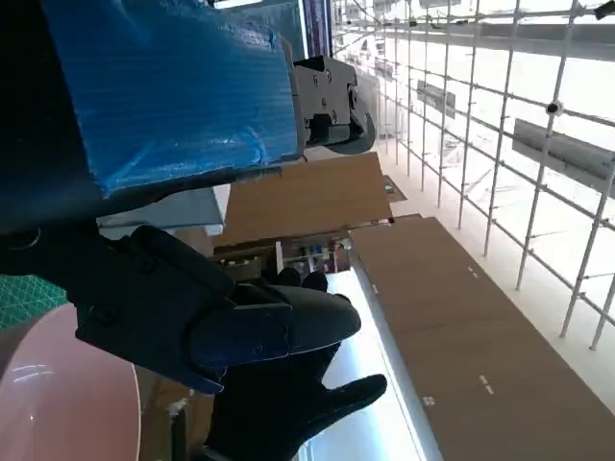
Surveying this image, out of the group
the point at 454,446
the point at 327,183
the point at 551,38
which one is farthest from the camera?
the point at 327,183

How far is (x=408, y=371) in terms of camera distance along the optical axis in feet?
6.984

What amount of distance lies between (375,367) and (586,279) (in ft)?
5.288

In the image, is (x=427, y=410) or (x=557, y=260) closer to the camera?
(x=427, y=410)

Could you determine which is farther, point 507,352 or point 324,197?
point 324,197

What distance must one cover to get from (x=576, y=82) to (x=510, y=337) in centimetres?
176.1

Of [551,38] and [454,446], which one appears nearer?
[454,446]

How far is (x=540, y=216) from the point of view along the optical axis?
299.3 centimetres

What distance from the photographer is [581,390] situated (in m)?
1.979

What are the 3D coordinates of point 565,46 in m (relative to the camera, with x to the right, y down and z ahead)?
(1.730, -1.245, 2.490)

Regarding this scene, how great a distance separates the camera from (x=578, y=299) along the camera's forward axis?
273.8 centimetres

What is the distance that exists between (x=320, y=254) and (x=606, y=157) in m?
2.158

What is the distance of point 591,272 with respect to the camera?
2.592m

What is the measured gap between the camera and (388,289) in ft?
8.656

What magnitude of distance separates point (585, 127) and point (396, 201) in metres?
1.979

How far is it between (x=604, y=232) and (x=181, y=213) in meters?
2.719

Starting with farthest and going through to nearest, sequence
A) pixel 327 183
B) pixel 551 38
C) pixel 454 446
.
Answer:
pixel 327 183
pixel 551 38
pixel 454 446

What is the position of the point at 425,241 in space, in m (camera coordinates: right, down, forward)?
(0.957, 0.069, 3.032)

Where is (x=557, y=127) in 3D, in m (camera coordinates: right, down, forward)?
(1.818, -0.765, 2.696)

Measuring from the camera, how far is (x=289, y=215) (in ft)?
11.245

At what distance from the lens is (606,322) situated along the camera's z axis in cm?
254.2

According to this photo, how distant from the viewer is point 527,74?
2926 mm

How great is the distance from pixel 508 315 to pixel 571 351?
53.9 centimetres
